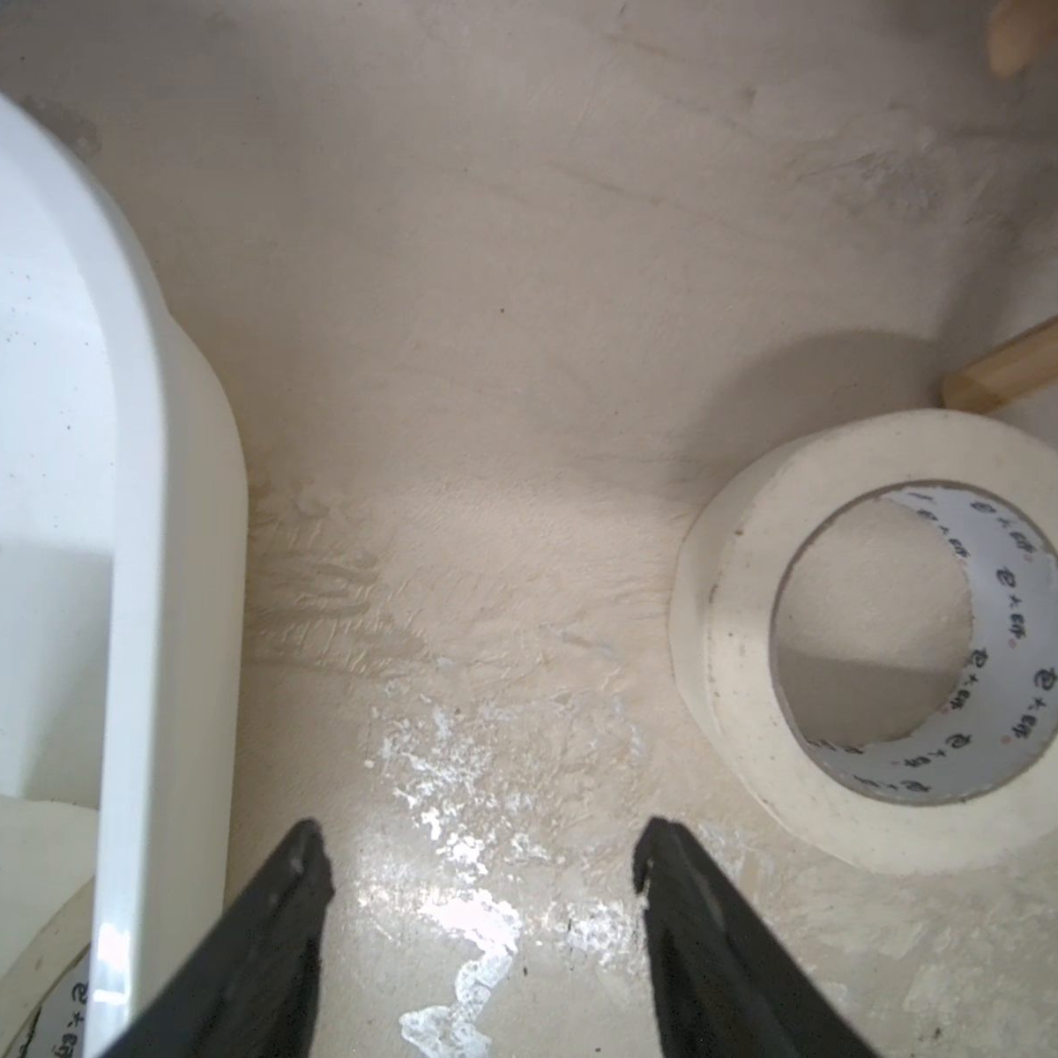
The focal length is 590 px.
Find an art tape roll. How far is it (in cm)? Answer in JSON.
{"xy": [935, 799], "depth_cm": 15.9}
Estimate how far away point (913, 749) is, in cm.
18.3
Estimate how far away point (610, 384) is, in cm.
19.7
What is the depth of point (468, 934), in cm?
20.0
